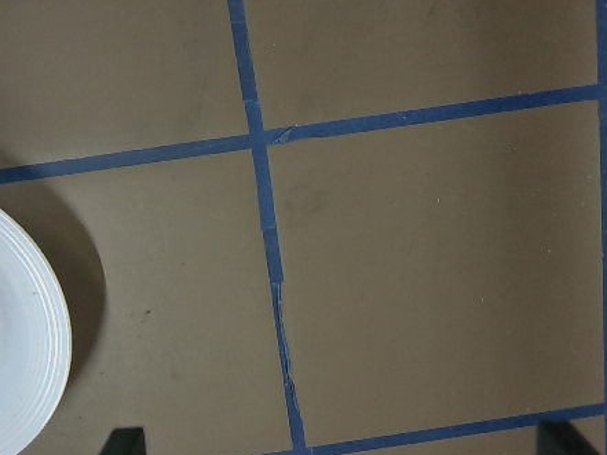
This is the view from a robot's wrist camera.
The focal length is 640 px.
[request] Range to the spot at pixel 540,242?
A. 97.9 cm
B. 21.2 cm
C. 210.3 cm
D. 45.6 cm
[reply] D
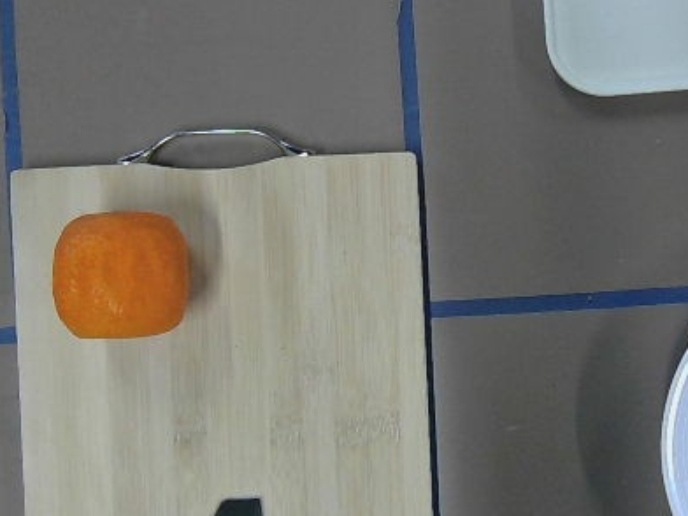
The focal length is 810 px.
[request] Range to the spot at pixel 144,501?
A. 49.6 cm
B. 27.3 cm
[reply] A
